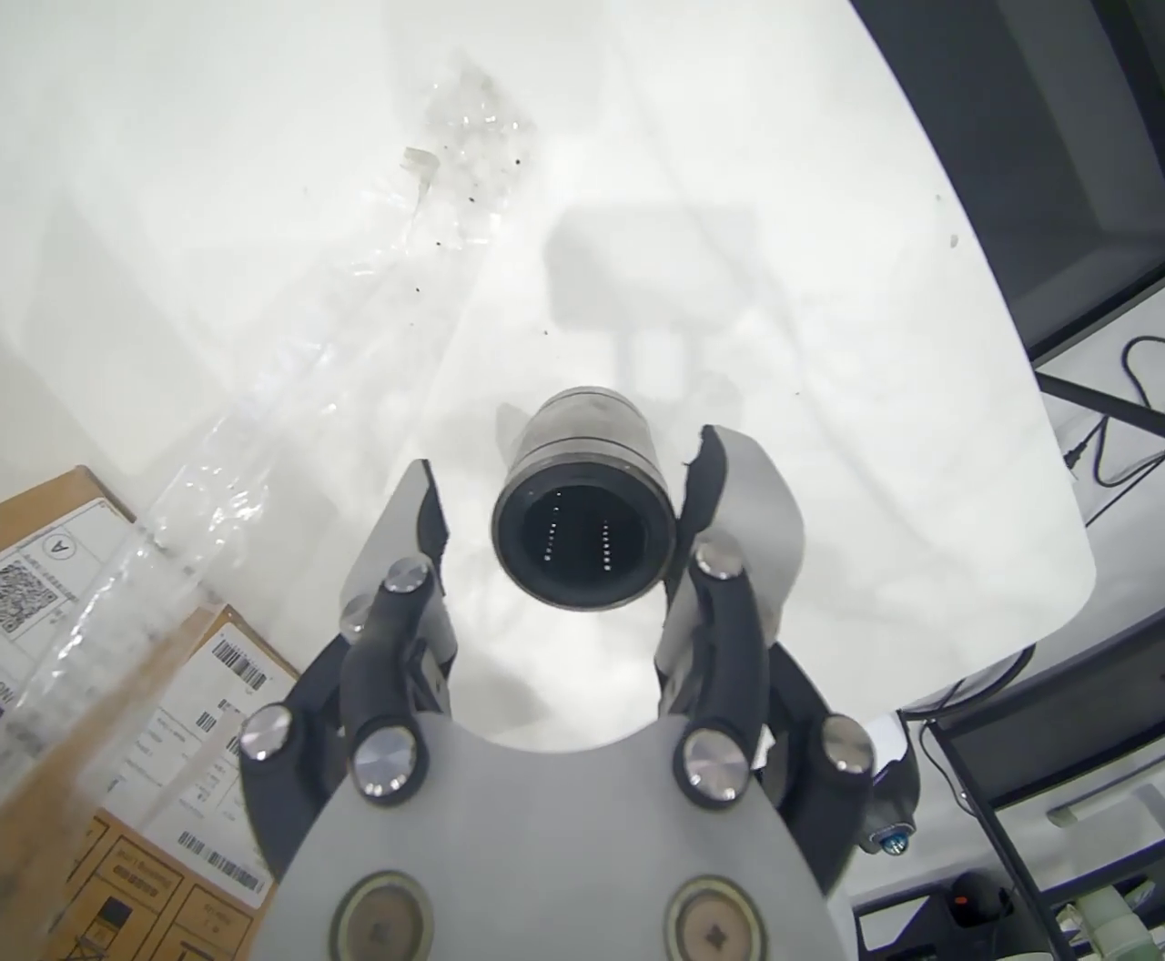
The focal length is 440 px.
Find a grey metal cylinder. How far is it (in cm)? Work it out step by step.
Position in the image: (583, 519)
Opposite edges: (490, 529), (662, 477)
Size in pixels = √((662 − 490)² + (529 − 477)²) = 180 px
True size ≈ 4.7 cm
Distance from the camera = focal length × true size ÷ size in pixels = 440 × 4.7 ÷ 180 = 11.5 cm
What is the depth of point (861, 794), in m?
0.061
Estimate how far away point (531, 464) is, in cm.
11.1
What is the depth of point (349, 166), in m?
0.148
